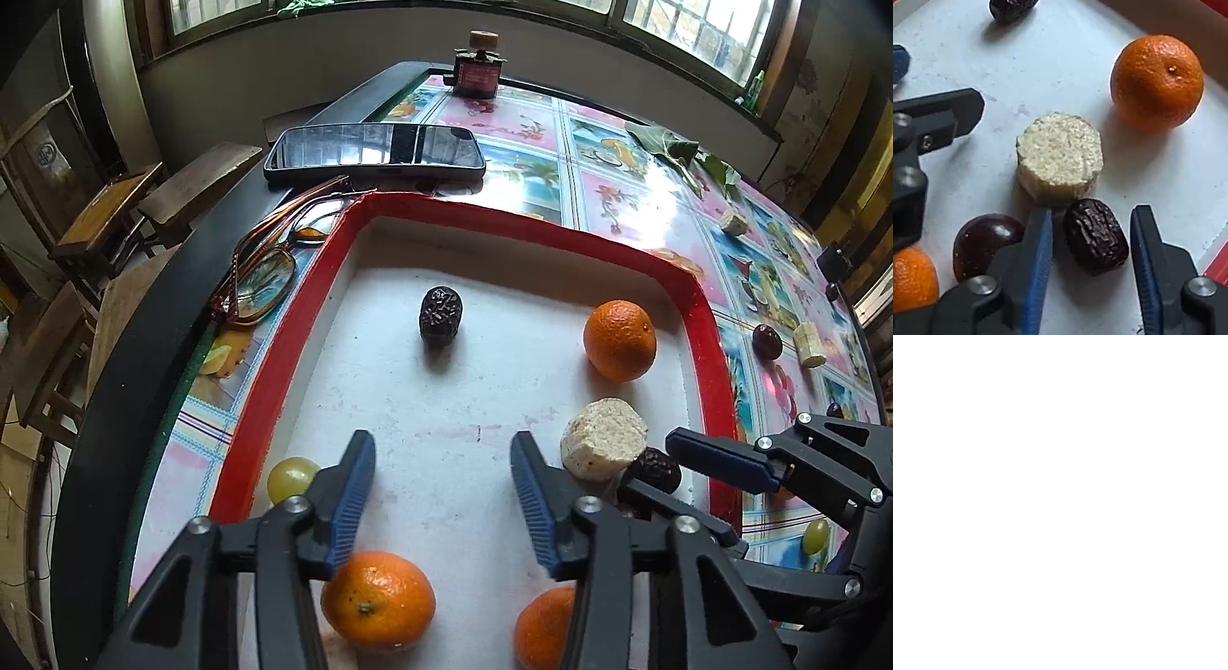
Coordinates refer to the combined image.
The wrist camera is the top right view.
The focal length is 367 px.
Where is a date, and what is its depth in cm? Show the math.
Location: (1096, 236)
Opposite edges: (1074, 202), (1112, 270)
Apparent size = sqrt((1112 - 1074)**2 + (270 - 202)**2) = 78 px
Real size ~ 2.6 cm
Depth = focal length * real size / apparent size = 367 * 2.6 / 78 = 12.2 cm
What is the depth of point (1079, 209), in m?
0.121
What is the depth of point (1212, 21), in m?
0.161
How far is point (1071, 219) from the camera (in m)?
0.121
